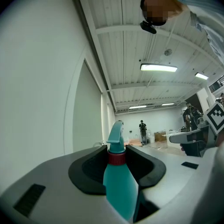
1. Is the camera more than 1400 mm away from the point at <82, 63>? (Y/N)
N
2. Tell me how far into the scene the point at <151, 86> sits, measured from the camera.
Somewhere near 238.9 cm.
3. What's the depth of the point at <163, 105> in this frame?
Its depth is about 408.1 cm.
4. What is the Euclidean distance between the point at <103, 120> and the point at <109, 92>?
Roughly 147.4 cm in a straight line.
